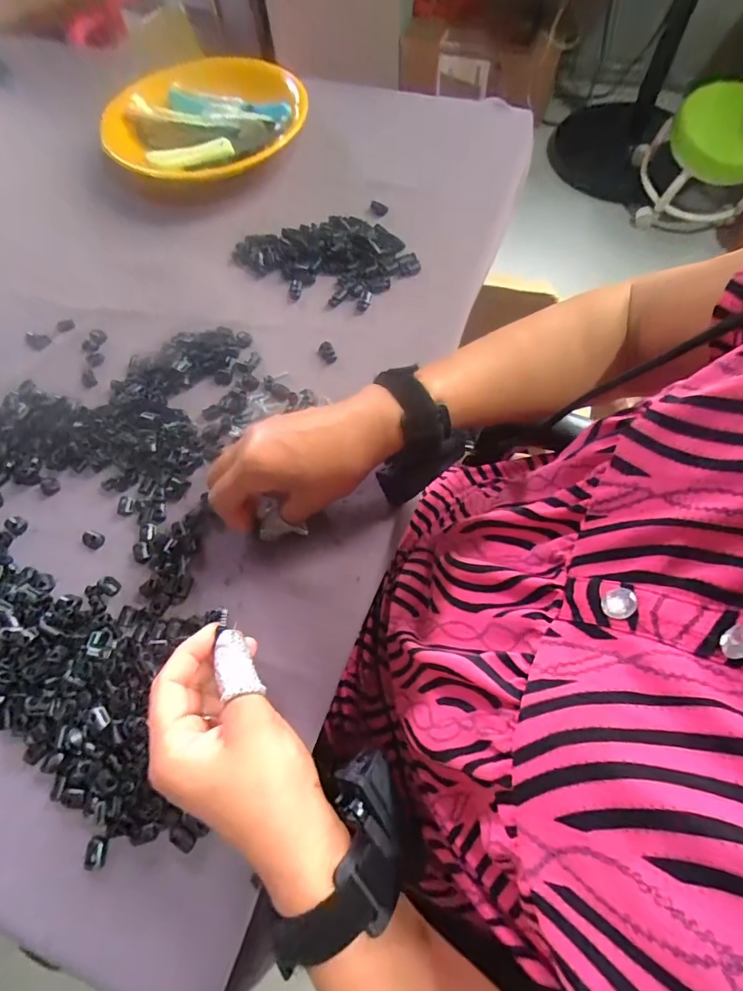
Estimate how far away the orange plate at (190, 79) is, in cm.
53.8
